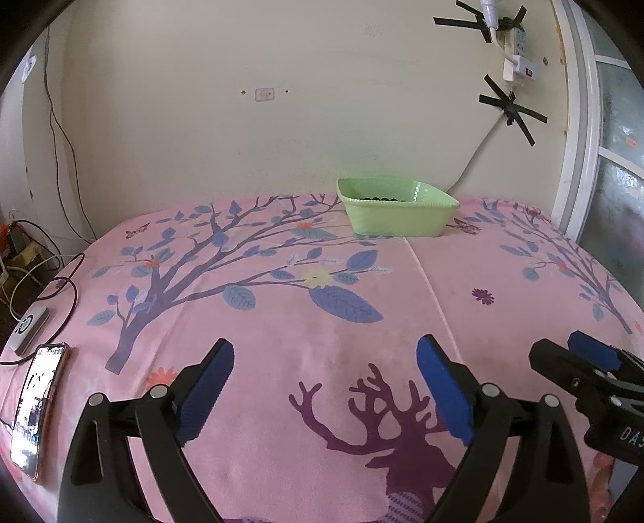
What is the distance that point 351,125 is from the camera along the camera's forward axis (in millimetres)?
383

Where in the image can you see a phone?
[38,406]

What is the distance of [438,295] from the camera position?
22.2cm

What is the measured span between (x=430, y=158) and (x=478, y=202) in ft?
0.513

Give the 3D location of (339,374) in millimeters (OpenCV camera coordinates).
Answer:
(11, 69, 159)

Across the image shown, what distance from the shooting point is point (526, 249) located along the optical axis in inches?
11.89

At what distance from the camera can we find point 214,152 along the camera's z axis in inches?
15.64

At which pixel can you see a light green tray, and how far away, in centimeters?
(397,217), 30.5 centimeters

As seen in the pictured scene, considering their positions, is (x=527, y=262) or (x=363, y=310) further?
(x=527, y=262)

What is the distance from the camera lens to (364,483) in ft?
0.318

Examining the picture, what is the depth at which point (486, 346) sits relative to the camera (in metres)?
0.165

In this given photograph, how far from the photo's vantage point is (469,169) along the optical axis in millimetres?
419

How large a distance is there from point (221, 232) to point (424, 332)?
0.314m

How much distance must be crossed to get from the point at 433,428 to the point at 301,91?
0.480m

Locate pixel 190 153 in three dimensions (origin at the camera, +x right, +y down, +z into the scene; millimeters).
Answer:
(-258, -235, 393)

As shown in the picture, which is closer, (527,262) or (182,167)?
(527,262)

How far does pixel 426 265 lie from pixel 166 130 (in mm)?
514

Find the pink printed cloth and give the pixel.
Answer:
(282, 330)

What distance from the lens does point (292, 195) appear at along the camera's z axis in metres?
0.462
